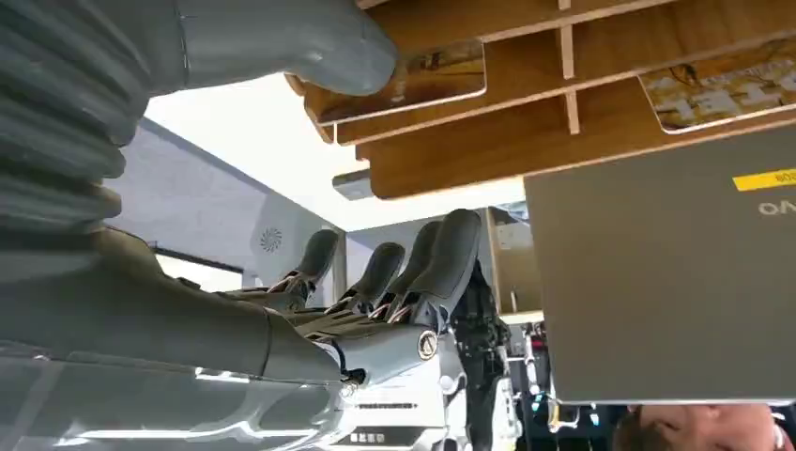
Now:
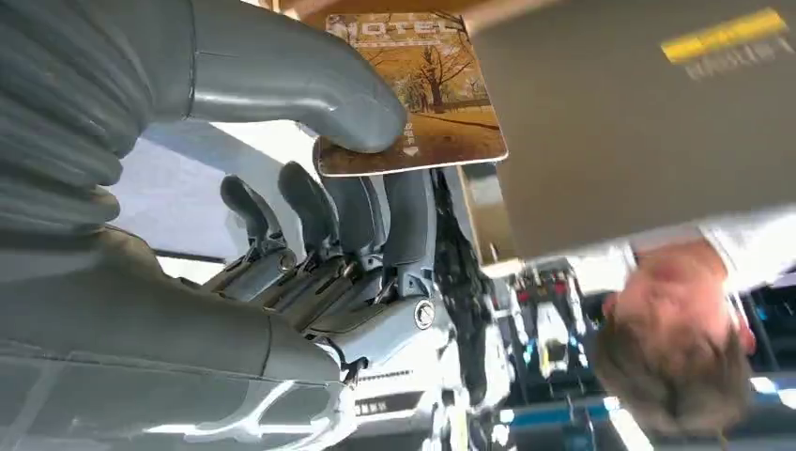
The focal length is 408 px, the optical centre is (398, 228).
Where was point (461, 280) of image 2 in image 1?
[477, 326]
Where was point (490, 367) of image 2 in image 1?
[497, 422]
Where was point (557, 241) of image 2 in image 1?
[598, 377]
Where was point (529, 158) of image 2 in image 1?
[575, 273]
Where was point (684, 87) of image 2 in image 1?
[753, 223]
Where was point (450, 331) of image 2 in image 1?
[460, 379]
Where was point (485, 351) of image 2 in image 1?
[494, 405]
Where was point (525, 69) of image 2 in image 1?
[577, 173]
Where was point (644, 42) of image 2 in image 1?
[709, 164]
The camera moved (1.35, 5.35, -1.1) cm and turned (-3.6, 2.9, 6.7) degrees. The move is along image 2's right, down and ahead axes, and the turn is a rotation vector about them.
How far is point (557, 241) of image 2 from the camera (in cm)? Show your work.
Match in image 1: (598, 377)
Lens distortion: small
With the camera's turn undone = (598, 377) rotated by (3.6, -2.9, -6.7) degrees = (583, 324)
Shift in y = 324 - 241 = 83 px
Pixels from centre = 324 - 228 = 96 px
Depth = (focal length * move down - pixels from centre * move ahead) / shift = (408 * 5.35 - 96 * (-1.1)) / 83 = (2182.8 - (-105.6)) / 83 = 2288.4 / 83 = 27.6 cm
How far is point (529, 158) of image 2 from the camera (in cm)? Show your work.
Match in image 1: (575, 273)
Lens distortion: small
With the camera's turn undone = (575, 273) rotated by (3.6, -2.9, -6.7) degrees = (553, 227)
Shift in y = 227 - 158 = 69 px
Pixels from centre = 227 - 228 = -1 px
Depth = (focal length * move down - pixels from centre * move ahead) / shift = (408 * 5.35 - (-1) * (-1.1)) / 69 = (2182.8 - 1.1) / 69 = 2181.7 / 69 = 31.6 cm
